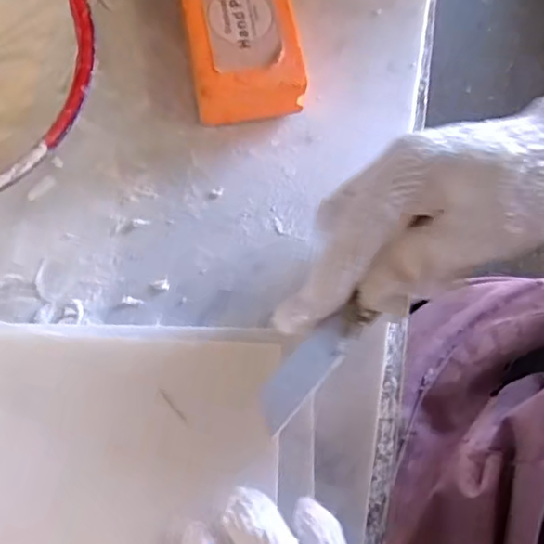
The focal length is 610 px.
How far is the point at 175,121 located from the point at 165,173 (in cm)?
3.4

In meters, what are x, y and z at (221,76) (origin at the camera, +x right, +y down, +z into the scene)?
(-0.028, -0.102, 0.336)

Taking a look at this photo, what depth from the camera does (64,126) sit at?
0.296 metres

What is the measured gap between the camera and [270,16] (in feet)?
1.140

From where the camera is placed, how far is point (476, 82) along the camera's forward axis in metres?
1.342

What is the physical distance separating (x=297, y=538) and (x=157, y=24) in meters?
0.298

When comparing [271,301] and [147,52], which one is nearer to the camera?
[271,301]

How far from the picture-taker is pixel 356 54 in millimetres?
384

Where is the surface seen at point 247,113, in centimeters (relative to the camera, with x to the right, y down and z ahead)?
(-1.5, -8.7, 35.3)

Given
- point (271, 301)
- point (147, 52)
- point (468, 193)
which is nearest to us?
point (468, 193)

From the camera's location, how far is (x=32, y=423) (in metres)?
0.272

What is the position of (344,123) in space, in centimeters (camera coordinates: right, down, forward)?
(4.1, -8.4, 36.8)

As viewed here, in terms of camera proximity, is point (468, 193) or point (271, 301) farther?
point (271, 301)

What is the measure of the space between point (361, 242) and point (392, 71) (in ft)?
0.538

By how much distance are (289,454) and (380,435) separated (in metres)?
0.061

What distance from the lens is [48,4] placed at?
324 mm

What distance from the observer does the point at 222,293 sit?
1.076 ft

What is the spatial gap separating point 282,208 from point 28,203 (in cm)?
14.0

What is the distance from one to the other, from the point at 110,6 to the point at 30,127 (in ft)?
0.352

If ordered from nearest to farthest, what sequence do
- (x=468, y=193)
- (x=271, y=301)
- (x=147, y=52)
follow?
(x=468, y=193)
(x=271, y=301)
(x=147, y=52)

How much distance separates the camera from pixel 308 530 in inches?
9.78

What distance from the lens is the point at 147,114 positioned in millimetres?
359
